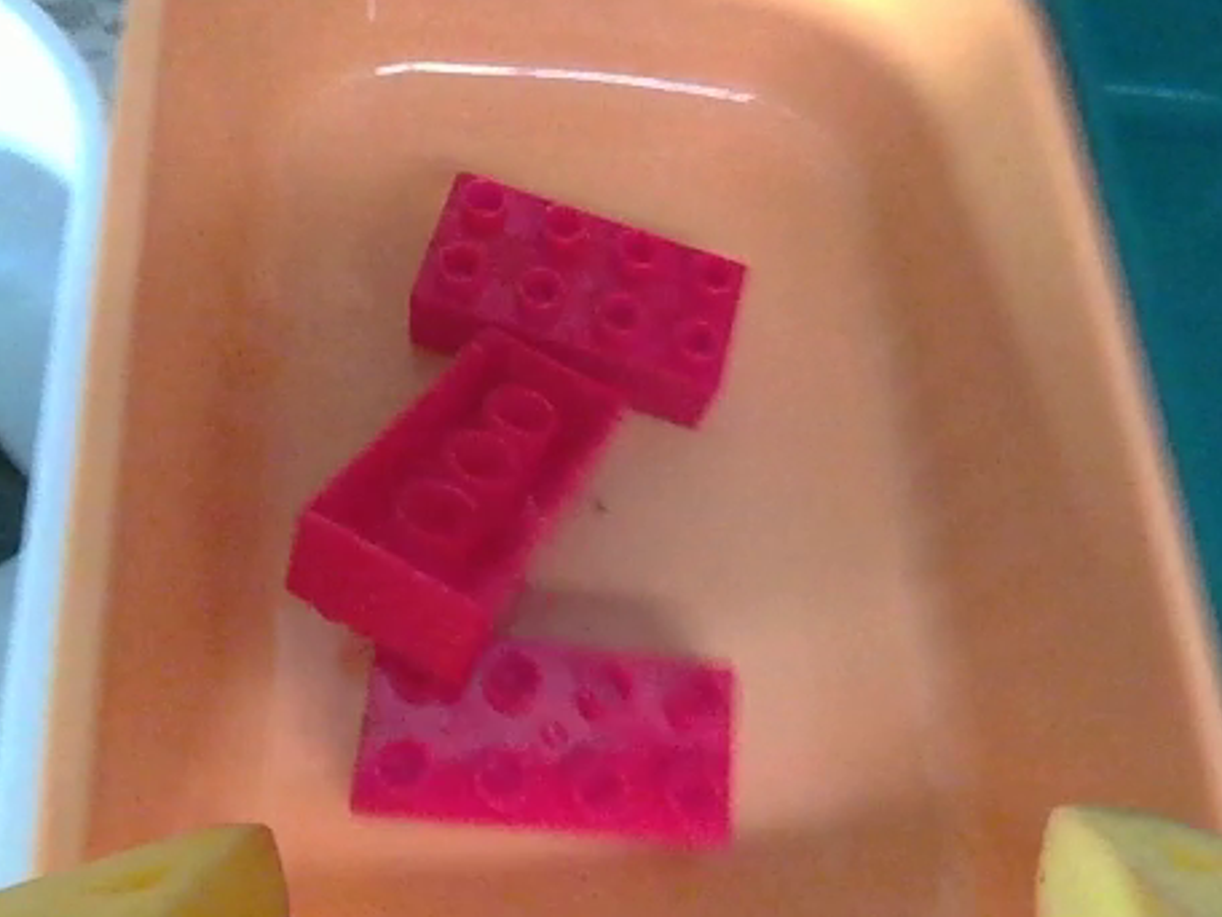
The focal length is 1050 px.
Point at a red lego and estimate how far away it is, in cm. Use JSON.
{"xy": [628, 304], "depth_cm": 20.8}
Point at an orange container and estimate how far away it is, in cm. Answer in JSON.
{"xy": [749, 49], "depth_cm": 24.1}
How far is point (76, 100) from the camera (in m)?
0.16
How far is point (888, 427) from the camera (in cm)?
23.2
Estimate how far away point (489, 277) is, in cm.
20.6
